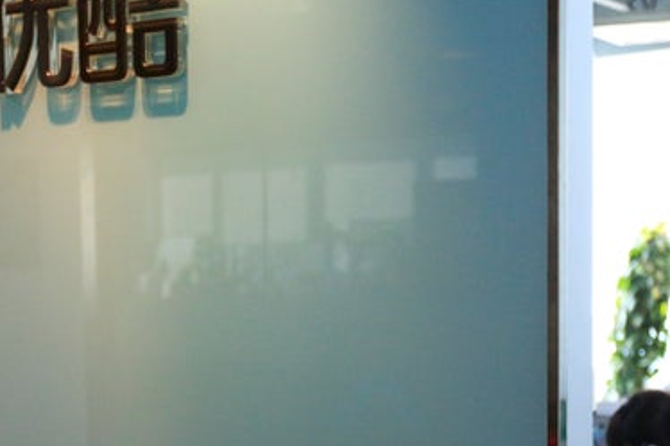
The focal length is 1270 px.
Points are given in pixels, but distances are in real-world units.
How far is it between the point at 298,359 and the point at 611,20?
19.7 ft

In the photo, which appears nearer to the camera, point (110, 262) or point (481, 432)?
point (481, 432)

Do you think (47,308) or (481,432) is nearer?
(481,432)

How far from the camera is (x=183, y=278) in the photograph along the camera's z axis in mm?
2354

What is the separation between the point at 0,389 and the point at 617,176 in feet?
21.3

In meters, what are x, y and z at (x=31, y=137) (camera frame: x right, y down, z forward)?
(-0.61, -0.17, 2.52)

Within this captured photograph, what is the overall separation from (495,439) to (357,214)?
443 mm

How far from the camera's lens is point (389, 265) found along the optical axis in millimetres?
2141

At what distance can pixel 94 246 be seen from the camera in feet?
8.06

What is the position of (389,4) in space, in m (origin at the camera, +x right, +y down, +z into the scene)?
(0.09, -0.36, 2.13)

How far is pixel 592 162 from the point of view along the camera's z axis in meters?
2.01

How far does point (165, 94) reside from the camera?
2.35 m

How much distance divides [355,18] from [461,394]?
0.65 meters

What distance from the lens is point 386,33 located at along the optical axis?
2135 mm

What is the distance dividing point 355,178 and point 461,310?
289 mm

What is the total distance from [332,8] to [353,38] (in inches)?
2.7

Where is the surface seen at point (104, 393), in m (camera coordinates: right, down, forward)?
(-0.45, 0.33, 2.45)

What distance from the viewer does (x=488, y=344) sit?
2056 millimetres

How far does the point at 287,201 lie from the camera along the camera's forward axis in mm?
2227

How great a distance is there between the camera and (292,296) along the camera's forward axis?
87.7 inches

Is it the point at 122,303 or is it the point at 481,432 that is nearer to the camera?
the point at 481,432
